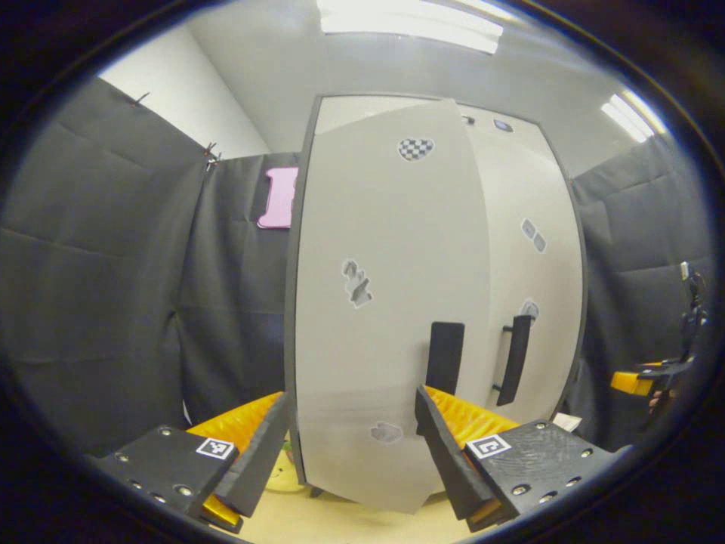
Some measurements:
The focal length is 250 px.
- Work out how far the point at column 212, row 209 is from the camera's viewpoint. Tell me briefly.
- I'd estimate 0.925 m.
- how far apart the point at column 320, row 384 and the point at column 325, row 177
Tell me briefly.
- approx 0.350 m
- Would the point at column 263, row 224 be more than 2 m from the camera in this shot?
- No
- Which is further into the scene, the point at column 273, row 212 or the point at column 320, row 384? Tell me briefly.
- The point at column 273, row 212 is further.
